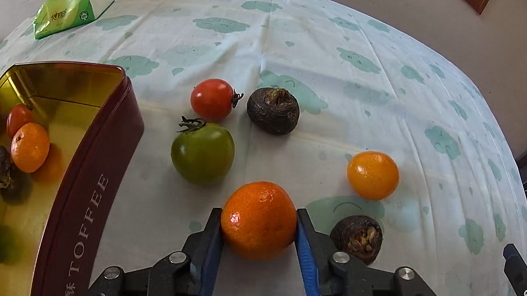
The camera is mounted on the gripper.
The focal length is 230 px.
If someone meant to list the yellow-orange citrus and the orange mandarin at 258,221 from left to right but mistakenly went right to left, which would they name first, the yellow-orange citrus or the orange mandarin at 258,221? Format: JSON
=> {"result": "the yellow-orange citrus"}
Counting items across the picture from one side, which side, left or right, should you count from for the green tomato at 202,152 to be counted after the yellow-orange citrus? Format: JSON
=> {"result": "right"}
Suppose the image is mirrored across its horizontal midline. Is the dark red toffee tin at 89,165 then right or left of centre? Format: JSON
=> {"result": "left"}
